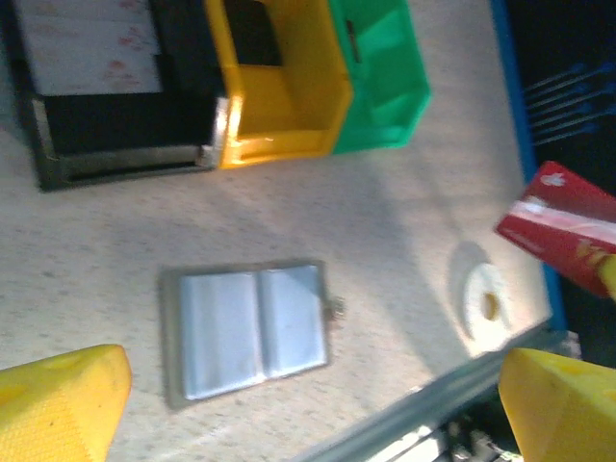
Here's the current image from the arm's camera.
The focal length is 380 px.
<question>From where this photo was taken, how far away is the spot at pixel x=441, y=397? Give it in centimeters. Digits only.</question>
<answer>46.4</answer>
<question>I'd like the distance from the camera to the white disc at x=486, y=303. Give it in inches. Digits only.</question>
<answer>21.2</answer>
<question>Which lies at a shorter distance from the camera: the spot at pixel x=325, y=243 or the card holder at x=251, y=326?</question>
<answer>card holder at x=251, y=326</answer>
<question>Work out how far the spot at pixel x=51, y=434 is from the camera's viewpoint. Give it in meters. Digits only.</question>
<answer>0.068</answer>
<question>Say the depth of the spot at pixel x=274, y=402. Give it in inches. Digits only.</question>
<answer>13.1</answer>
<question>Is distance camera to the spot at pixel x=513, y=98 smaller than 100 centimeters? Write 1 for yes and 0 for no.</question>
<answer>1</answer>
